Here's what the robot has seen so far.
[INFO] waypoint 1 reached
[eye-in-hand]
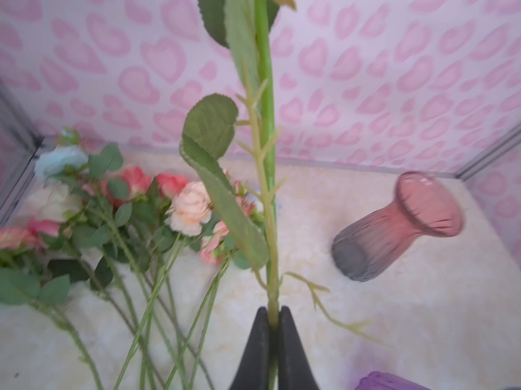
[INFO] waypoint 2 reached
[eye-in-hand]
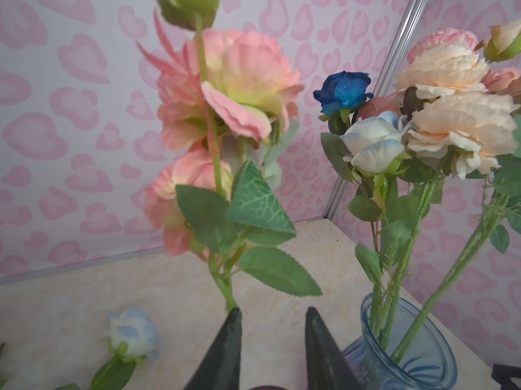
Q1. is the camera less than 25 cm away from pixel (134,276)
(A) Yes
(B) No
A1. B

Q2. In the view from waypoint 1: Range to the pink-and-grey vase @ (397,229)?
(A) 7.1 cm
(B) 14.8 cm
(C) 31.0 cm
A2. C

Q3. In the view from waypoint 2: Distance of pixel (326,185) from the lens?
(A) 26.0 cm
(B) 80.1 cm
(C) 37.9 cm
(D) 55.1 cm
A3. B

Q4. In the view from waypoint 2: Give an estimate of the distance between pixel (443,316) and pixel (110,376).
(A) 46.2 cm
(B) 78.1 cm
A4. B

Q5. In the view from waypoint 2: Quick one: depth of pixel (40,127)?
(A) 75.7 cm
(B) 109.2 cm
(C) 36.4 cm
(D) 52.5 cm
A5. C

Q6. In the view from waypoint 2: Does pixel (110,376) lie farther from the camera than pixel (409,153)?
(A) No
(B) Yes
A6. B

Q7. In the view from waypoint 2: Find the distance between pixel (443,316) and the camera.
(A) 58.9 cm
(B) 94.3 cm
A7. A

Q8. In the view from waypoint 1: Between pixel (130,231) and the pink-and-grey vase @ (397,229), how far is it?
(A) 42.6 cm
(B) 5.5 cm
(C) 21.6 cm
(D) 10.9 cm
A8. A

